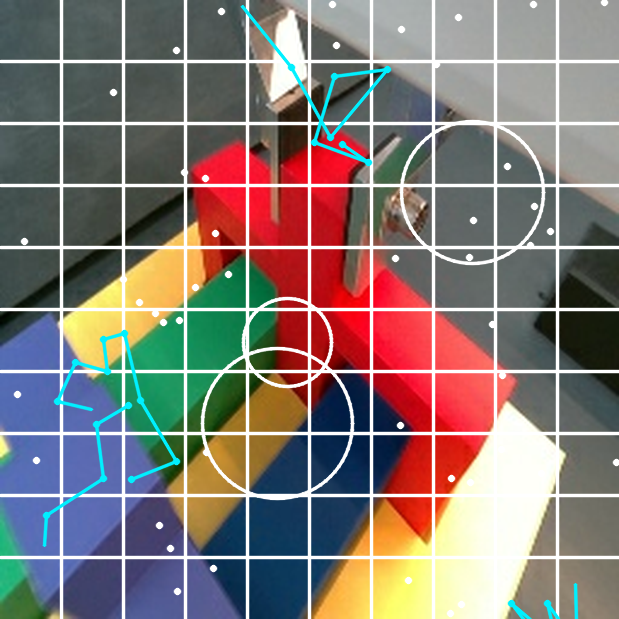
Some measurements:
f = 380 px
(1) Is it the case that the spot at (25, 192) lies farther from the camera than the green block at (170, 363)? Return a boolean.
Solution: True
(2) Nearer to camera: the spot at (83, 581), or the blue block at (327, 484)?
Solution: spot at (83, 581)
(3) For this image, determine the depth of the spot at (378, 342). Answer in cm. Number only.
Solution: 14.0
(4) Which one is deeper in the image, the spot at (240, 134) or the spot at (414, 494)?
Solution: spot at (240, 134)
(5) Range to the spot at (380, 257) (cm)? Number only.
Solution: 13.4
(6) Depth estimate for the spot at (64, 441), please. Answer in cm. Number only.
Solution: 9.8
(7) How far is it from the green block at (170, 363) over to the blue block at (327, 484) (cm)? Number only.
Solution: 7.7
